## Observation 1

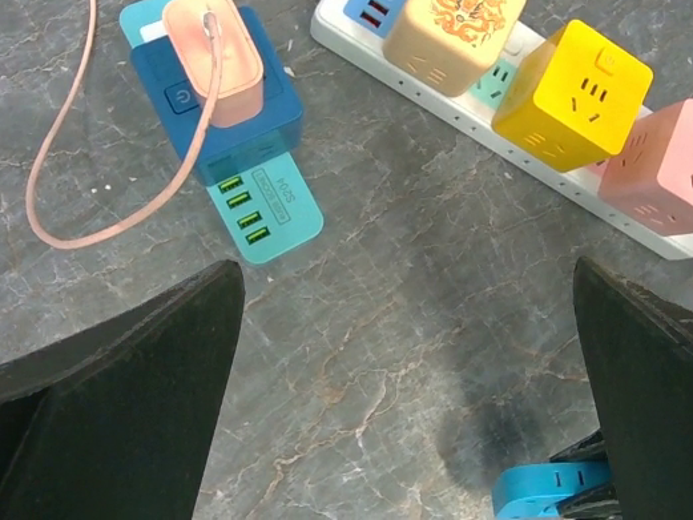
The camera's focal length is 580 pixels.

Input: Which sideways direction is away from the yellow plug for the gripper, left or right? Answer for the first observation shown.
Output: left
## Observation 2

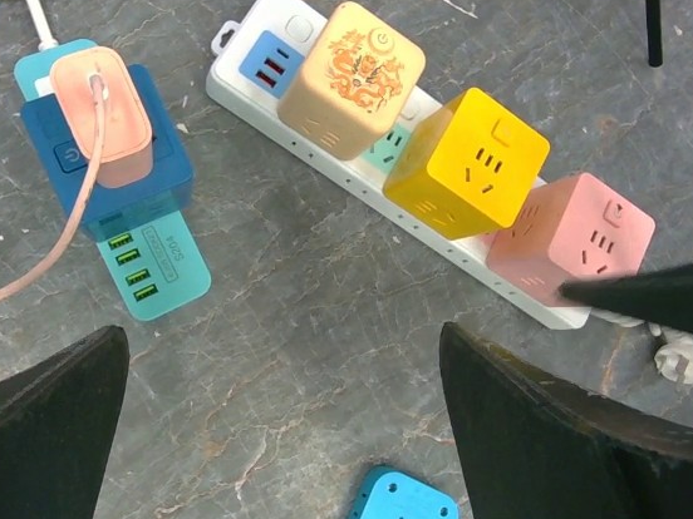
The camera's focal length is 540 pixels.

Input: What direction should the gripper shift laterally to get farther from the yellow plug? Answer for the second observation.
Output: left
